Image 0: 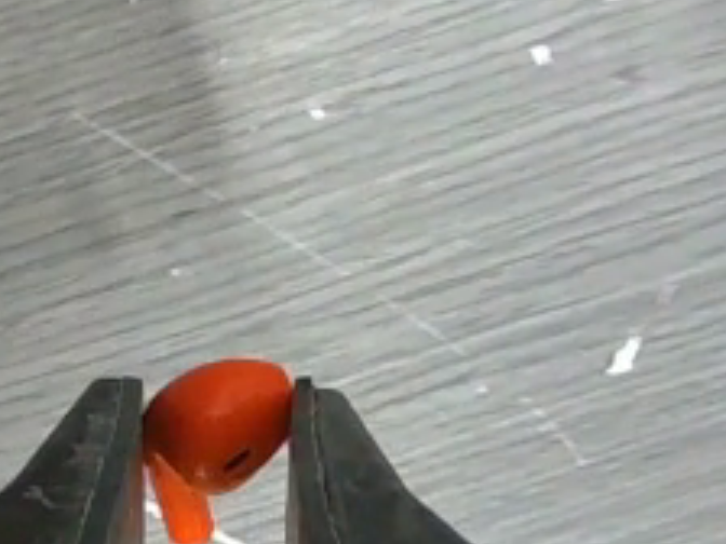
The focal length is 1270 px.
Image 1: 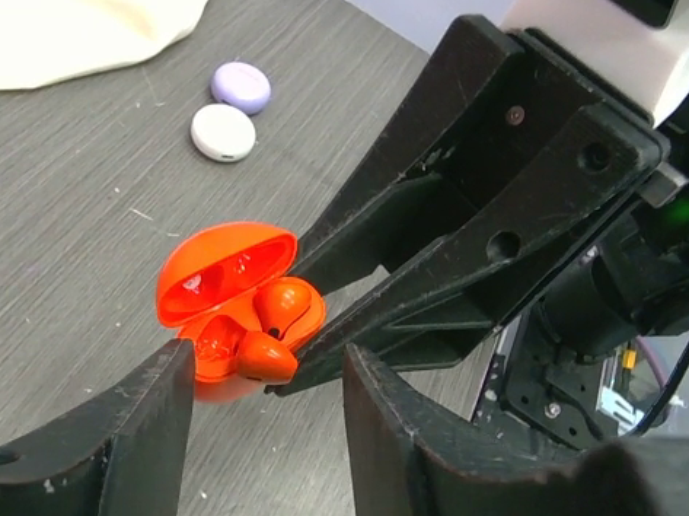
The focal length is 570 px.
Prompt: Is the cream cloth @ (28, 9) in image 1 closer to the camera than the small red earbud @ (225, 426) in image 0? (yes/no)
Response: no

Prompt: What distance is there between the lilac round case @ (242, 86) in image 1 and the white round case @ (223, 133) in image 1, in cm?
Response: 5.5

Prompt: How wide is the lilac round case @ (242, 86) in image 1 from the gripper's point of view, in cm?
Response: 4.8

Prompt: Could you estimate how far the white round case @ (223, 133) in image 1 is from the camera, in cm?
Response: 42.7

